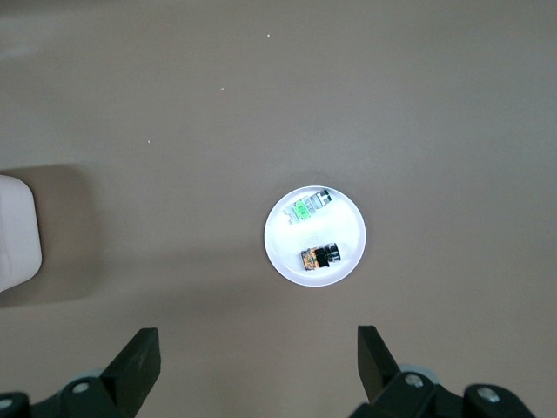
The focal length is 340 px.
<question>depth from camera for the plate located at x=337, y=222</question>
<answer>It's roughly 62.5cm from the lens.</answer>
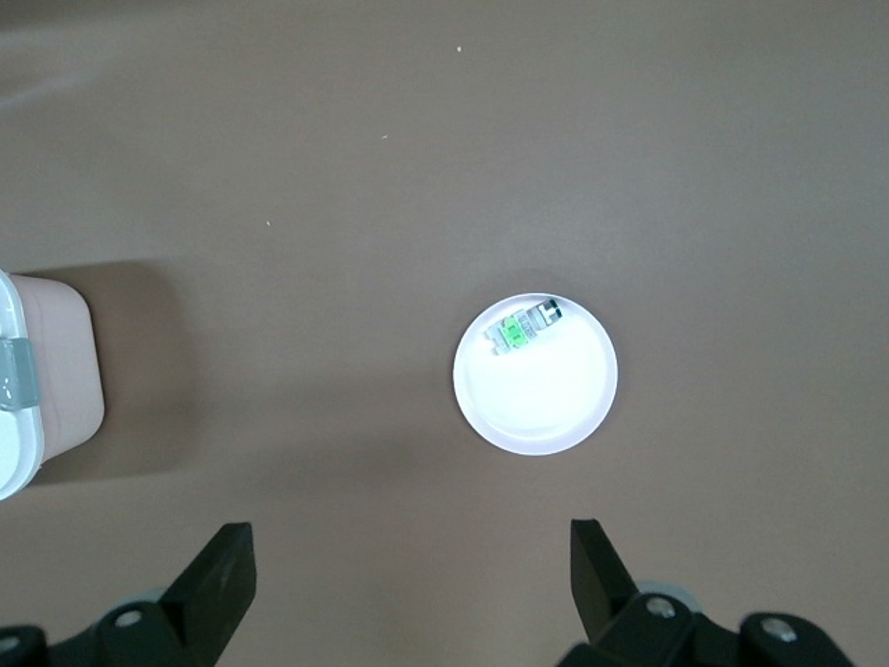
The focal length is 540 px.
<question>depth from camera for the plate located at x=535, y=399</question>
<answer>It's roughly 62.2cm from the lens.</answer>
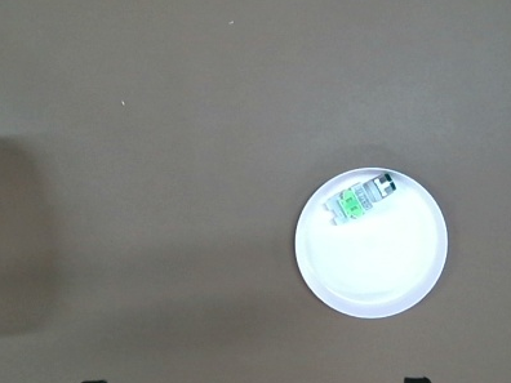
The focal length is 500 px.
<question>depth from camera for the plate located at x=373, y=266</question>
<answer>It's roughly 62.1cm from the lens.</answer>
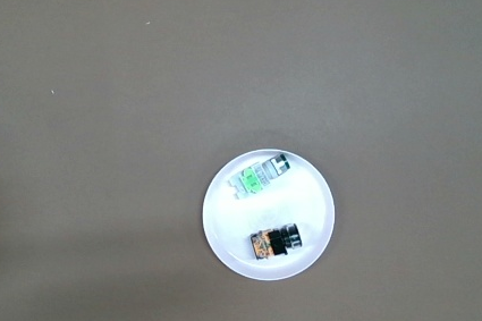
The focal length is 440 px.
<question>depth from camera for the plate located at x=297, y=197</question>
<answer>It's roughly 62.6cm from the lens.</answer>
